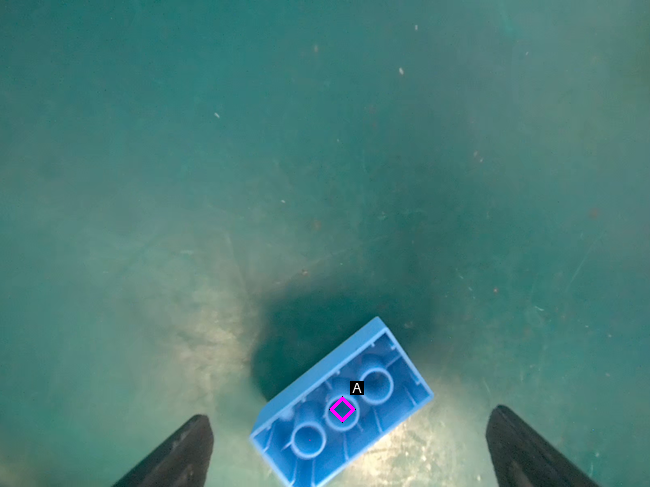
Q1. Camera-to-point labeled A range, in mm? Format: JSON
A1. {"value_mm": 105}

